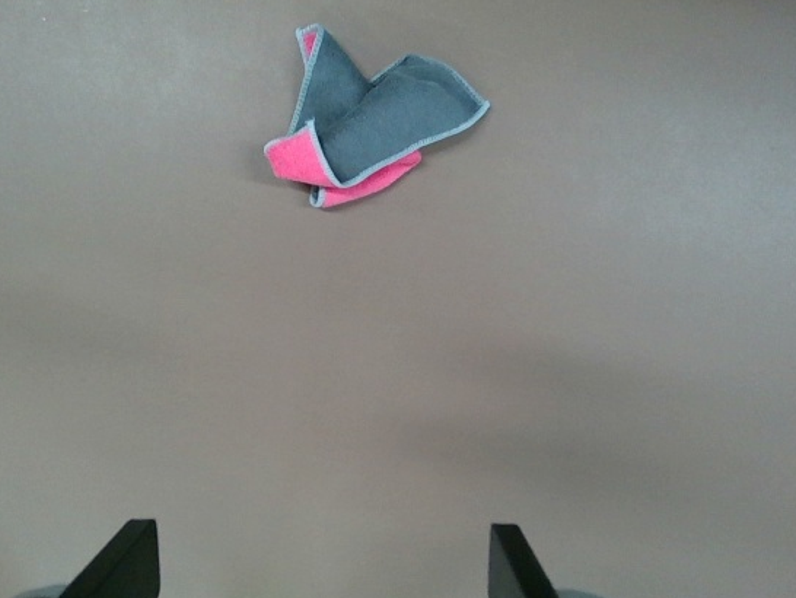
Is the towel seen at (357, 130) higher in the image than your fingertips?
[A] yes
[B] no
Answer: [A] yes
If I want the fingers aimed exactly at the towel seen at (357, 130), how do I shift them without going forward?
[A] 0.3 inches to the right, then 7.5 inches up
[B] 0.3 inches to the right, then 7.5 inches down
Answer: [A] 0.3 inches to the right, then 7.5 inches up
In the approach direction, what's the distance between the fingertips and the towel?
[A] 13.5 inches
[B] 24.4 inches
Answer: [A] 13.5 inches
